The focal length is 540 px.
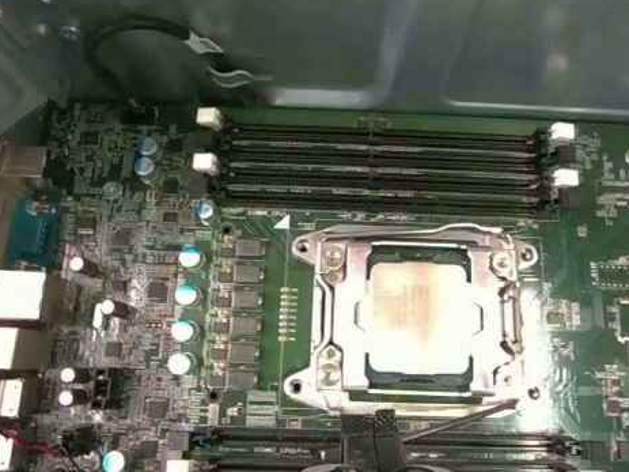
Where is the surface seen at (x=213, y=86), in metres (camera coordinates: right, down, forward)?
(-0.042, -0.063, 0.227)

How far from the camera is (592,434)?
0.679 ft

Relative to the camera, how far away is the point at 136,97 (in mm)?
227

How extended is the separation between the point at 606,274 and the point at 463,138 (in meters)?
0.083

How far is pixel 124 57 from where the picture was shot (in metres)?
0.205

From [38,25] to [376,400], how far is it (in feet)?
0.582

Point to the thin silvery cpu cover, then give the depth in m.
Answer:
(501, 304), 0.214 m

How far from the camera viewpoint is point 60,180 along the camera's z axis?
22.2 cm

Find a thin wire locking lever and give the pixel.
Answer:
(459,422)

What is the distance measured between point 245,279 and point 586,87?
0.159 meters

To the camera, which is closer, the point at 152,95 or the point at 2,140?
the point at 2,140

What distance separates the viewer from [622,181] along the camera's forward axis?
0.759ft

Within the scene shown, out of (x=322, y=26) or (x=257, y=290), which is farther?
(x=257, y=290)

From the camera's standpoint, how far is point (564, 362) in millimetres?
214

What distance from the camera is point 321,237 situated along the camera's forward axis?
224 millimetres

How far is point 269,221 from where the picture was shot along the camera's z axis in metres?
0.228

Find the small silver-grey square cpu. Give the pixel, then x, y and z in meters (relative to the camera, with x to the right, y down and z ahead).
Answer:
(431, 314), at (0.046, 0.031, 0.210)

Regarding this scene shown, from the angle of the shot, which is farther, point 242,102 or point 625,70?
point 242,102

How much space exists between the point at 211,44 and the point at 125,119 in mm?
65

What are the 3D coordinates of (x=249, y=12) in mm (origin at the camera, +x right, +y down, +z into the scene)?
(-22, -76, 182)
